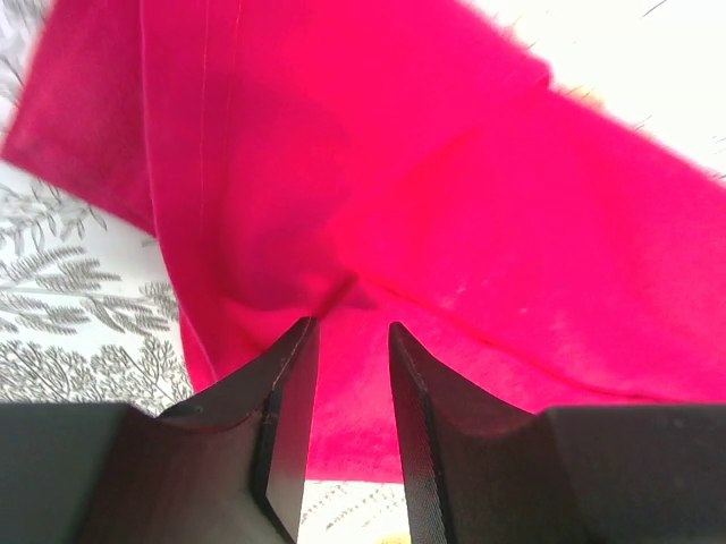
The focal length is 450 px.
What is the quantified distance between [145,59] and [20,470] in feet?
0.333

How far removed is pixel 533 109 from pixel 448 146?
1.09 inches

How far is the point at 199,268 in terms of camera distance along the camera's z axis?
13.9 cm

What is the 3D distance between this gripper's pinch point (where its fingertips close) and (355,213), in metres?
0.039

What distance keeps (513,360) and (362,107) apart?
0.122 meters

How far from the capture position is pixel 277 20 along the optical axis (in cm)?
10.4

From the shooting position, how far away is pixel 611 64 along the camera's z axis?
0.136 metres

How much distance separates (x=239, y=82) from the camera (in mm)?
111

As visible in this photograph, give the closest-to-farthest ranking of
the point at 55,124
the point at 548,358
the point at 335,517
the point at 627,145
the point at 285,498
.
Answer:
the point at 285,498 → the point at 55,124 → the point at 627,145 → the point at 548,358 → the point at 335,517

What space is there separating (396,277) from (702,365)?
159mm

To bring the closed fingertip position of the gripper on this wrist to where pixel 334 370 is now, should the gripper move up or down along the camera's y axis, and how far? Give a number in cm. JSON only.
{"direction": "down", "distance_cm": 1.9}

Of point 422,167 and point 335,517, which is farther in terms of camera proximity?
point 335,517

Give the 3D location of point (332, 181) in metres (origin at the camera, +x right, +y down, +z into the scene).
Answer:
(-0.006, -0.027, 0.130)

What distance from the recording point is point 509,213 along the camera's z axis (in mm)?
149

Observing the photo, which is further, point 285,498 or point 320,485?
point 320,485

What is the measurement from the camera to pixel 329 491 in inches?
9.43

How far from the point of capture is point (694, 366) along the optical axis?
8.00 inches

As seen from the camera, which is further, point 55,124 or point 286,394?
point 55,124

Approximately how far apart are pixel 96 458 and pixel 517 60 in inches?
5.15

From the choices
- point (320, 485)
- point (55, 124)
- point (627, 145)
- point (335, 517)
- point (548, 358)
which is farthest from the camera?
point (335, 517)

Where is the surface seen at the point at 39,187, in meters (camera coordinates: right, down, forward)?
(-0.092, -0.026, 0.128)

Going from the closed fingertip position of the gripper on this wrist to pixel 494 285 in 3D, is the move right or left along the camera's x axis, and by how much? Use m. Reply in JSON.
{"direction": "right", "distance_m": 0.053}

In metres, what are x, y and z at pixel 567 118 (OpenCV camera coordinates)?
(0.065, -0.048, 0.134)

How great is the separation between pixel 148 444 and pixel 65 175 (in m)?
0.120

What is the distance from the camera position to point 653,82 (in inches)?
5.57

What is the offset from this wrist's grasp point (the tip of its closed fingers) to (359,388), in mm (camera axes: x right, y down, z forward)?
(3, 28, 33)

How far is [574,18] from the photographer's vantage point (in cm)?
12.7
